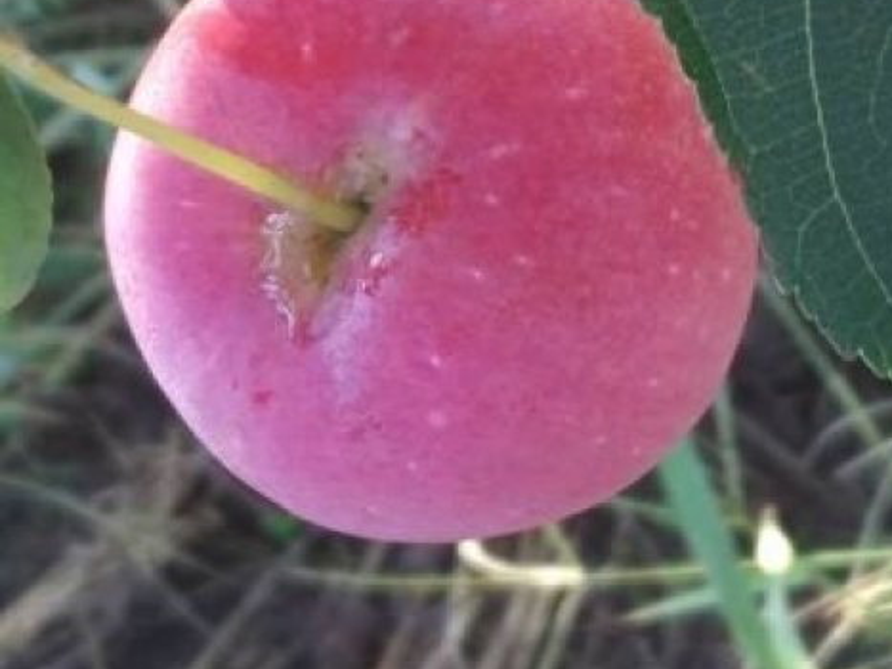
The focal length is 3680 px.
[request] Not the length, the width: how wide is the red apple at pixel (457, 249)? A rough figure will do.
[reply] Around 5 cm.
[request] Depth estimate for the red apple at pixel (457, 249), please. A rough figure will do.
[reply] Around 28 cm.
